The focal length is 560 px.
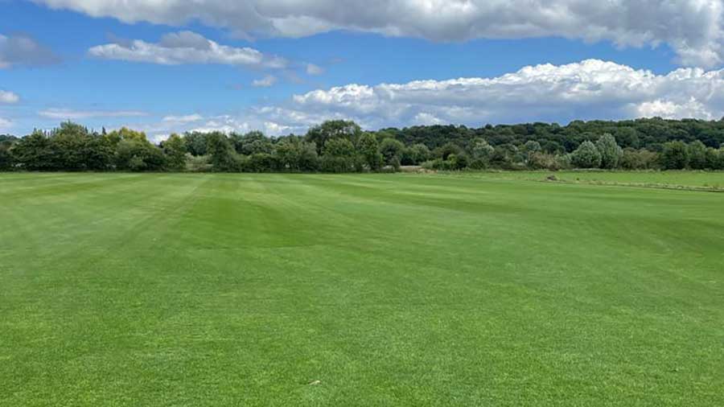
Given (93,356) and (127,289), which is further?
(127,289)

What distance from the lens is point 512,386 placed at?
6062mm

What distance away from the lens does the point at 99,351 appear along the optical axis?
695 centimetres

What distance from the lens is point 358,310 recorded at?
9133mm

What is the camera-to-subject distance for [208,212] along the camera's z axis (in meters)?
24.6

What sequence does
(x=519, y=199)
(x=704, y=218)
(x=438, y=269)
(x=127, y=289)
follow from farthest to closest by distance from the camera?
(x=519, y=199) → (x=704, y=218) → (x=438, y=269) → (x=127, y=289)

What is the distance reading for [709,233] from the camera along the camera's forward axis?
796 inches

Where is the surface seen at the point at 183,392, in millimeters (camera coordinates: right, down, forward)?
(-1828, 1935, 5785)

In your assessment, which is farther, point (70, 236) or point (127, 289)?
point (70, 236)

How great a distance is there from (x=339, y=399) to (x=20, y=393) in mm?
3209

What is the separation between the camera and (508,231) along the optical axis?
20.6 metres

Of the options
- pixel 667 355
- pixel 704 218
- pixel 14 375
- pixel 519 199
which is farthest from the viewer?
pixel 519 199

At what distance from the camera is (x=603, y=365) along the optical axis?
6.81 metres

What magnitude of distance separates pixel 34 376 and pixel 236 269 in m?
6.49

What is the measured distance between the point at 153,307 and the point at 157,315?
0.51 m

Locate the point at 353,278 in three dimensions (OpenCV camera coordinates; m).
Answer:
(-0.18, 1.56, 11.70)

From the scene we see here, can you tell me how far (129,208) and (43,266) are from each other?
1404 cm

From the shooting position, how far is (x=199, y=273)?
39.4 feet

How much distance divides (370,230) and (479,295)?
9955 millimetres

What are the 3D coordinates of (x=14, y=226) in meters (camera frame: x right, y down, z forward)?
(-11.57, 0.76, 18.80)

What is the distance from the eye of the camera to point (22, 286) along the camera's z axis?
10.4 meters

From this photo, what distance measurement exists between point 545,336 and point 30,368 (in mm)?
6490

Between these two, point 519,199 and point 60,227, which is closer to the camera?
point 60,227
